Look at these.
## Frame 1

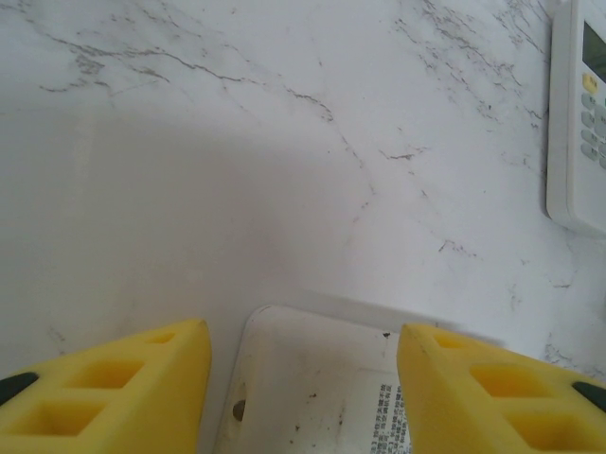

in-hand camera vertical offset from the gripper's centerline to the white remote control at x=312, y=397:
Down by 2.7 cm.
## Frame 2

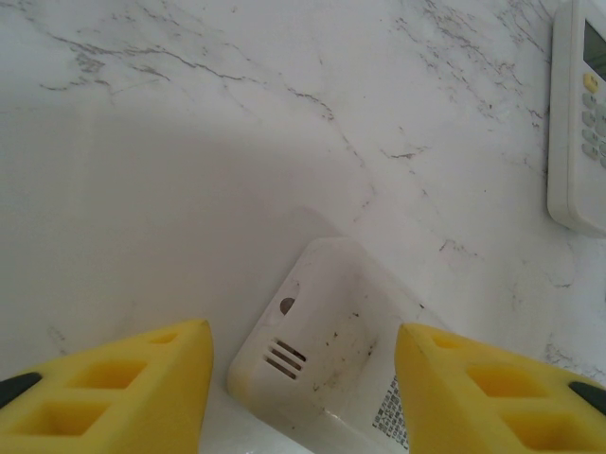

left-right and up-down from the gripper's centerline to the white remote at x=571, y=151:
Right by 13.2 cm and up by 1.4 cm.
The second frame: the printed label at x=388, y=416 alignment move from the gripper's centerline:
Right by 2.3 cm and down by 2.3 cm.
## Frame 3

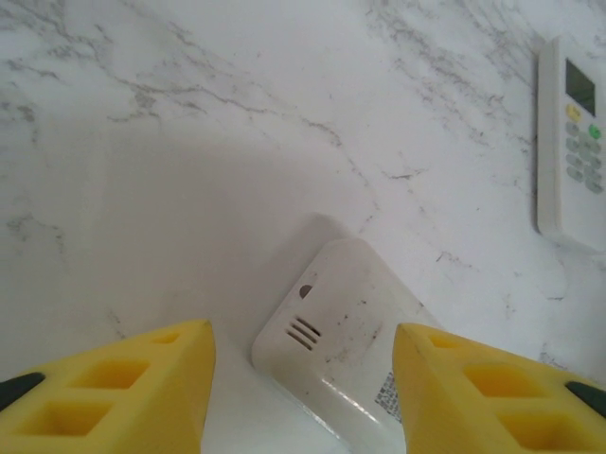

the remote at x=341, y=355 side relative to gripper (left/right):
Right.
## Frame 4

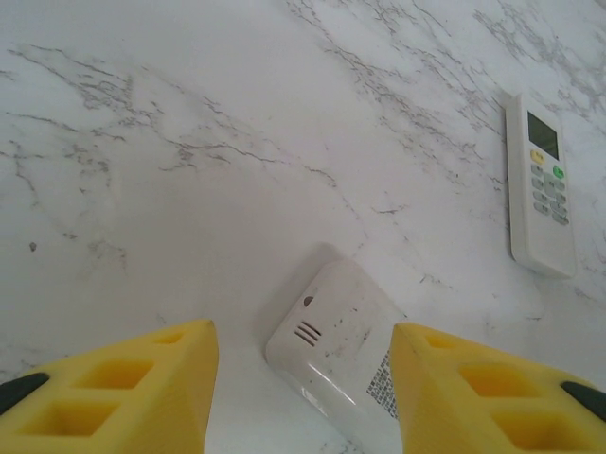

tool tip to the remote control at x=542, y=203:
21.7 cm.
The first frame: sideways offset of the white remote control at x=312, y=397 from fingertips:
Right by 0.2 cm.
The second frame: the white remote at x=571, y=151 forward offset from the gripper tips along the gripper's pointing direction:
11.2 cm.
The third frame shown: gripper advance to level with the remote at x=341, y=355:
1.0 cm.
